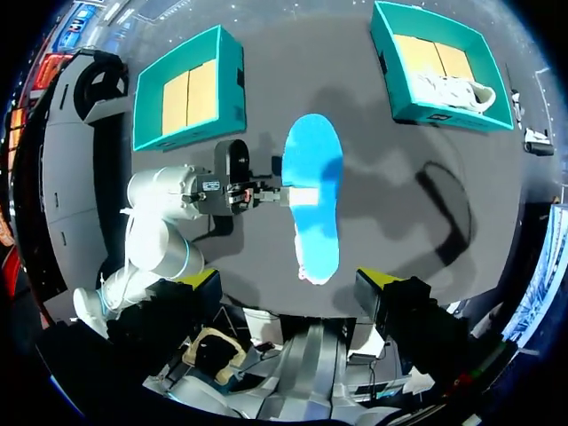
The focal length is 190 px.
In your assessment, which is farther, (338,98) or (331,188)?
(338,98)

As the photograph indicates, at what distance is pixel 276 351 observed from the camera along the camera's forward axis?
964 mm

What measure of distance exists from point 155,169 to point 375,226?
0.529 metres

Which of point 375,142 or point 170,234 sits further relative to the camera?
point 375,142

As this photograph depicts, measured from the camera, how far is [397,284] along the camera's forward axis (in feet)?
0.256

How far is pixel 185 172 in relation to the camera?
0.887ft

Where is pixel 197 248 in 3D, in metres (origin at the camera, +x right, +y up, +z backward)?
(-0.196, -0.097, -0.376)

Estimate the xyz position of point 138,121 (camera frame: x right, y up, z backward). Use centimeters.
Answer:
(-49.8, 28.4, -44.4)

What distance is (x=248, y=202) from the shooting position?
0.847 feet

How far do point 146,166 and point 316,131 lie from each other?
2.410ft

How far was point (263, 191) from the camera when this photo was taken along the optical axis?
10.18 inches

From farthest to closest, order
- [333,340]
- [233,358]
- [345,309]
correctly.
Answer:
[233,358]
[333,340]
[345,309]

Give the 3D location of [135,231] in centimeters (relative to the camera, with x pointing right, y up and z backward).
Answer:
(-27.7, -4.8, -26.2)

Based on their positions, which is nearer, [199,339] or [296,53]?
[296,53]

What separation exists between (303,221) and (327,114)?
0.309m

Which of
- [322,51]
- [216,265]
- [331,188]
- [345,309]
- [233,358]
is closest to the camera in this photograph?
[331,188]

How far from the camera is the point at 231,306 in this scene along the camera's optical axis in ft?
5.471

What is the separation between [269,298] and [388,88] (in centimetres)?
73.5

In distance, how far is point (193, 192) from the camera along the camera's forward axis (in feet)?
0.897

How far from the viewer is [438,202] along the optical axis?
0.395 meters

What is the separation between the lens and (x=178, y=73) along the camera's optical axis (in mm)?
475

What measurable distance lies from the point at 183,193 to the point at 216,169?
73 mm

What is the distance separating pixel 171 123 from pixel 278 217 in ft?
1.667
